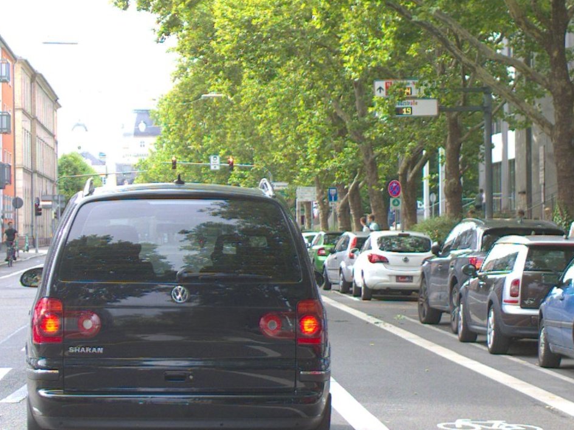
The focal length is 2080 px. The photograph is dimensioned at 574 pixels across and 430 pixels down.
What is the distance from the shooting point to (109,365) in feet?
35.9

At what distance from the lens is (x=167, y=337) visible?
36.0ft

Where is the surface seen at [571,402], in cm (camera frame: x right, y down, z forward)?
(246, 161, 1812)

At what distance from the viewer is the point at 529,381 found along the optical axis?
806 inches

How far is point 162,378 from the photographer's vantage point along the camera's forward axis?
11.0 m

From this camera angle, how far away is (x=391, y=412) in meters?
16.7

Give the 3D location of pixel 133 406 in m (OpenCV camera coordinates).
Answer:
(-0.81, 1.01, 11.00)

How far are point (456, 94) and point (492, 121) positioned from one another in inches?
248

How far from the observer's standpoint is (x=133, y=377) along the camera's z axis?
11007 mm

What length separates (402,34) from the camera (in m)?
60.1

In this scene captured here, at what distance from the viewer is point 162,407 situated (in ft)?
36.1

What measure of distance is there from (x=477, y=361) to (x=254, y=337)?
12.5 m

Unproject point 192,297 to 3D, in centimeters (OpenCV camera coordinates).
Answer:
(-50, 44, 1096)

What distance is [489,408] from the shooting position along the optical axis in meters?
17.4

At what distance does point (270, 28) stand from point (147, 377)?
50.2 m
